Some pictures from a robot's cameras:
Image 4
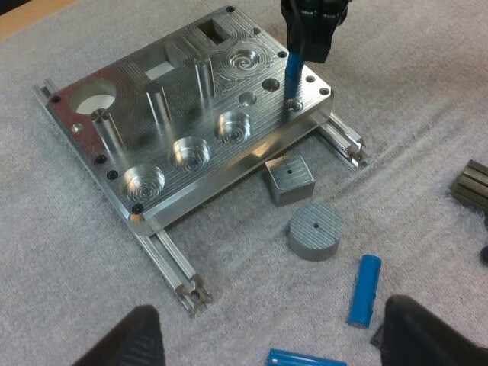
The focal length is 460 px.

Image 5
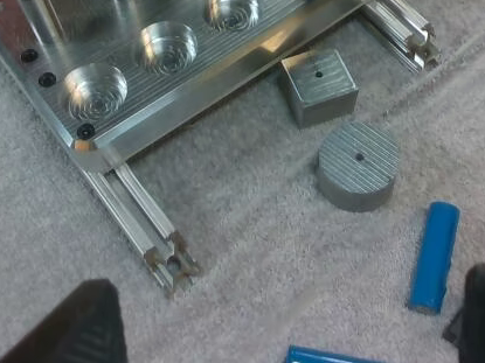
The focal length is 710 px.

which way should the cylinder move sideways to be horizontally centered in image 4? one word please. Left
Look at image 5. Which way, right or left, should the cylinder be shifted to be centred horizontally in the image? Left
